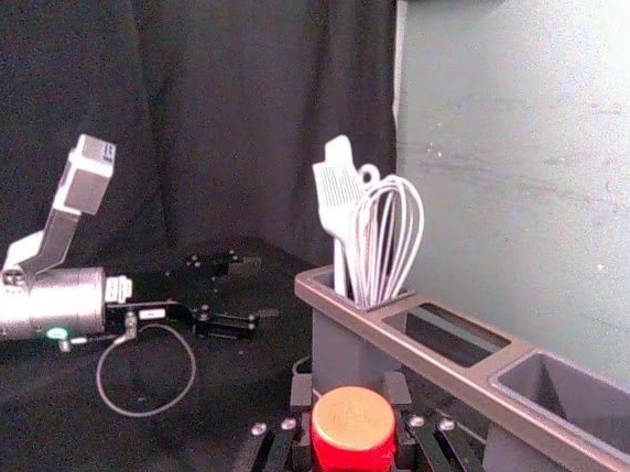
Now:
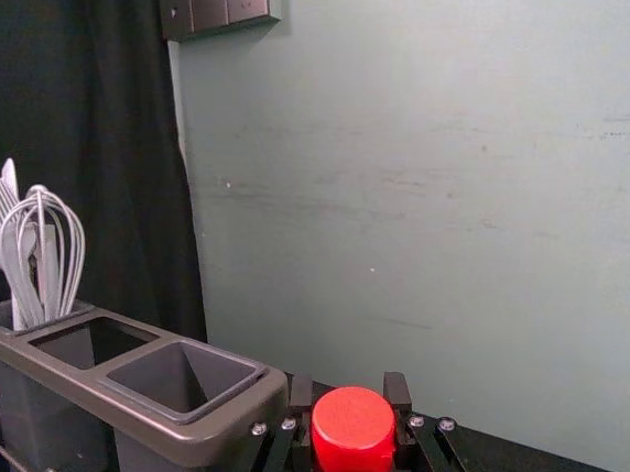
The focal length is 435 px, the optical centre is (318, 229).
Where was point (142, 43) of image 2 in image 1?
[374, 3]
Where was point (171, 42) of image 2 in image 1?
[400, 1]
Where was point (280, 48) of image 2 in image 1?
[530, 10]
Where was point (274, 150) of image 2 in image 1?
[501, 122]
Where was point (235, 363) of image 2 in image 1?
[626, 394]
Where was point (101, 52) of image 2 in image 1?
[336, 13]
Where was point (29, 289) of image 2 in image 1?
[363, 265]
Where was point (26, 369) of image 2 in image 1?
[389, 347]
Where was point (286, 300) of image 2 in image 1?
[485, 280]
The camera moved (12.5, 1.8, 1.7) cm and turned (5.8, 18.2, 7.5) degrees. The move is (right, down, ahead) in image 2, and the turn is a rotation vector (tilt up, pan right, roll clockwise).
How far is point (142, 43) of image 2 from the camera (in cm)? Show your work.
Match in image 1: (374, 3)
Lens distortion: small
With the camera's turn undone = (374, 3) rotated by (-5.8, -18.2, -7.5) degrees = (209, 56)
Parallax in x = 209 - 142 = 67 px
Pixels from centre = 209 - 318 = -109 px
Depth = (focal length * move right - pixels from centre * move ahead) / parallax = (435 * 12.5 - (-109) * 1.7) / 67 = (5437.5 - (-185.3)) / 67 = 5622.8 / 67 = 83.9 cm
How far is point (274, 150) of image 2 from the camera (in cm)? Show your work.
Match in image 1: (501, 122)
Lens distortion: small
With the camera's turn undone = (501, 122) rotated by (-5.8, -18.2, -7.5) degrees = (340, 162)
Parallax in x = 340 - 274 = 66 px
Pixels from centre = 340 - 318 = 22 px
Depth = (focal length * move right - pixels from centre * move ahead) / parallax = (435 * 12.5 - 22 * 1.7) / 66 = (5437.5 - 37.4) / 66 = 5400.1 / 66 = 81.8 cm
